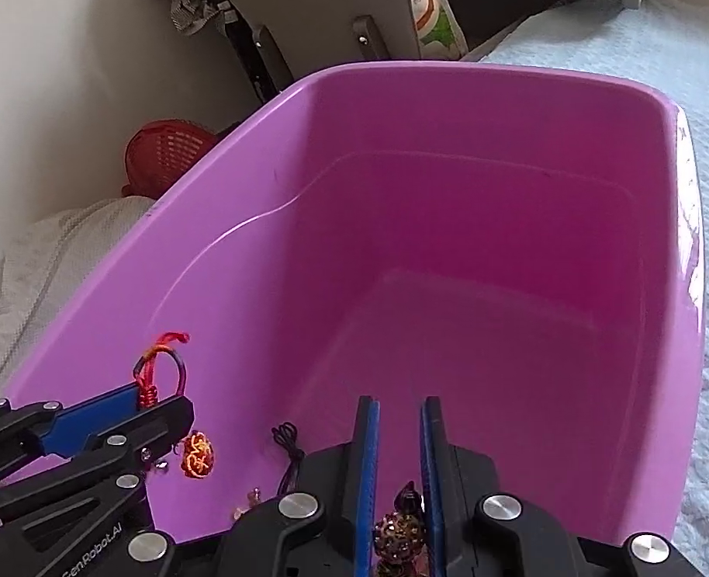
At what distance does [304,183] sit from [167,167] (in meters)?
0.754

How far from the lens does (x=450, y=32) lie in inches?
30.56

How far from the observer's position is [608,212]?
268 millimetres

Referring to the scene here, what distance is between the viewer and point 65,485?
111mm

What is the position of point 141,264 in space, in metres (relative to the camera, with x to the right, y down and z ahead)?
(-0.112, -0.013, 0.234)

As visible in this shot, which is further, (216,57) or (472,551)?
(216,57)

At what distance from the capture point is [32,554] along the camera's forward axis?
0.255 ft

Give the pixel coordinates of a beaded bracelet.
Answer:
(398, 540)

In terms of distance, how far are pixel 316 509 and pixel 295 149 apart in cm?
27.3

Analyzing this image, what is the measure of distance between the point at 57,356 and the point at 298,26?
2.561 ft

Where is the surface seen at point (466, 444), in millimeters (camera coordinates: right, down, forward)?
(74, 104, 299)

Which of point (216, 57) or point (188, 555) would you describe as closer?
point (188, 555)

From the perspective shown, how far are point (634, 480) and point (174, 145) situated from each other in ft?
3.305

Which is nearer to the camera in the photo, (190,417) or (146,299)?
(190,417)

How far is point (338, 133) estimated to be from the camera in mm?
329

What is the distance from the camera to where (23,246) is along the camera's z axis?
2.637ft

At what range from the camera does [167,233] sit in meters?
0.244

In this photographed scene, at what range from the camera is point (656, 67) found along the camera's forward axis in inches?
22.85
